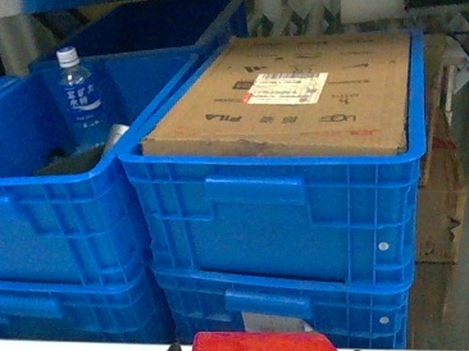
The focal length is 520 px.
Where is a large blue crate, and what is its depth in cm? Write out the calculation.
Location: (306, 218)
Opposite edges: (123, 164), (419, 159)
Apparent size = √((419 - 123)² + (164 - 159)²) = 296 px
Physical size ≈ 30.2 cm
Distance = focal length · physical size / apparent size = 520 · 30.2 / 296 = 53.1 cm
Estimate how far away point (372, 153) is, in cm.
51.1
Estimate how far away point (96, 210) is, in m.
0.57
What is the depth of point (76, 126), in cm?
87.2
